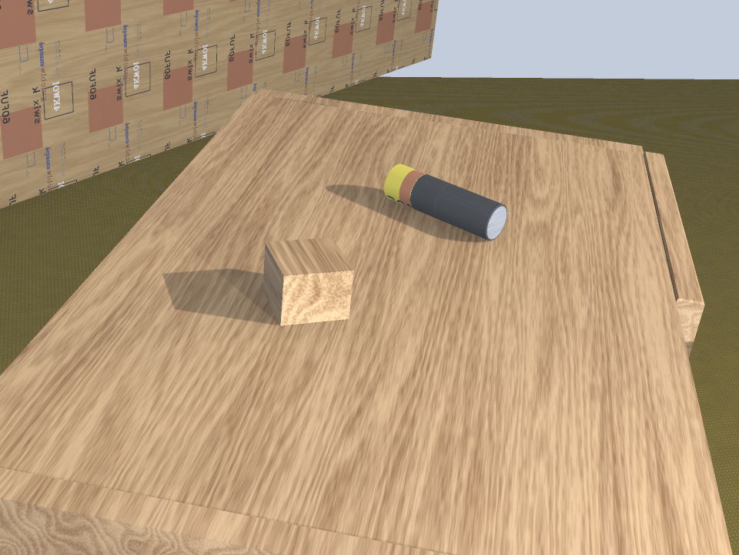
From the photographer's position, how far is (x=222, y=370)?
40.6cm

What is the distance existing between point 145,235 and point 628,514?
0.905 feet

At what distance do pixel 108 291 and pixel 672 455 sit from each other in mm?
254

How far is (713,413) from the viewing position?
279.3cm

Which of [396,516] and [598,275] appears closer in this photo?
[396,516]

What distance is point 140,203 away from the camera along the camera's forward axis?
3610 mm

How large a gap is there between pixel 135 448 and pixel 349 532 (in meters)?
0.09

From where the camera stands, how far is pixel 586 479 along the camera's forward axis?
0.37 metres

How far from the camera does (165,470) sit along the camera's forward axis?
13.73 inches

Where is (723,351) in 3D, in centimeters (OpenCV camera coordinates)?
(111.0, 23.0, 310.1)

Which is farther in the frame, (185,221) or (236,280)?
(185,221)

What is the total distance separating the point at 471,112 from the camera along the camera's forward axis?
4.88 meters

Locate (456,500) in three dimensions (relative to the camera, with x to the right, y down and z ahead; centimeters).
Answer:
(3.1, 7.9, 35.0)

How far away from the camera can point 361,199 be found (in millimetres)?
569

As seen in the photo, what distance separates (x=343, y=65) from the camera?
4.93 m

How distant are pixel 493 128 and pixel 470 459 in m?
0.37

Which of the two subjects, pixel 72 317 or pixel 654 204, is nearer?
pixel 72 317

